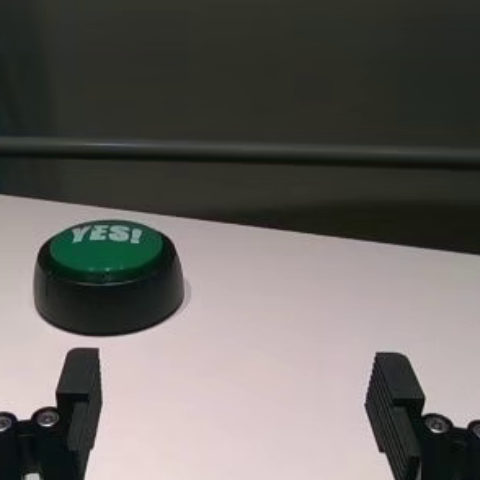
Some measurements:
Input: How wide should I open the fingers to get around the low black-and-green round button located at column 108, row 275, in cm?
Output: 8.2
